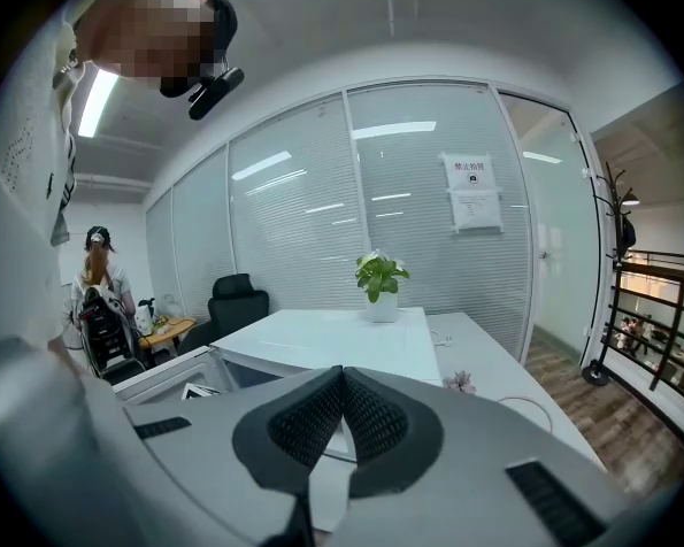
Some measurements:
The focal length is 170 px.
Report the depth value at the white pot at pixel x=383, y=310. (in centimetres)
Depth: 33.8 centimetres.
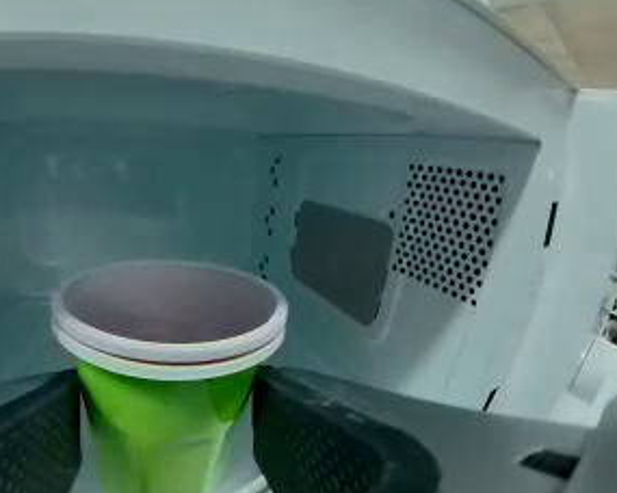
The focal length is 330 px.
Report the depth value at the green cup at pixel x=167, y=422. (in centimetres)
Depth: 7.3 centimetres.
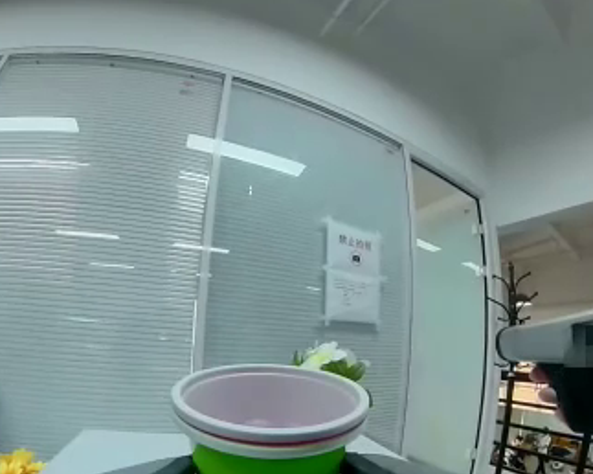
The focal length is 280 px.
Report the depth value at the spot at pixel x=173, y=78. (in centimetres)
Depth: 129.0 centimetres.
